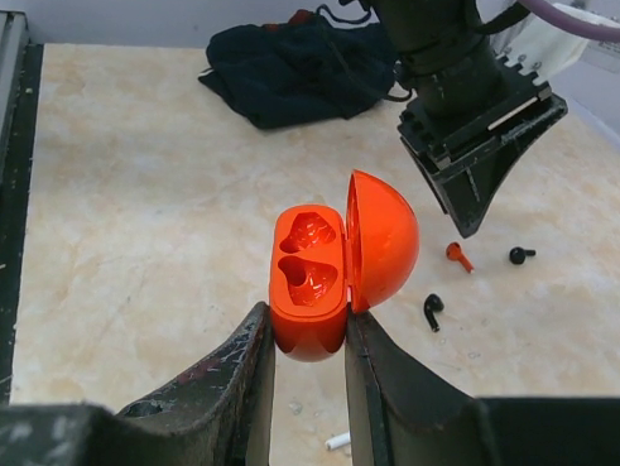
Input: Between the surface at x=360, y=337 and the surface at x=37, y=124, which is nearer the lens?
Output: The surface at x=360, y=337
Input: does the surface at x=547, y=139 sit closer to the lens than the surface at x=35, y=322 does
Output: No
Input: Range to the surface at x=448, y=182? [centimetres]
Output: 34.5 cm
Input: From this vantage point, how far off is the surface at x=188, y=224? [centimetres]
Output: 42.1 cm
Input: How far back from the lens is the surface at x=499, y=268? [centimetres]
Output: 44.5 cm
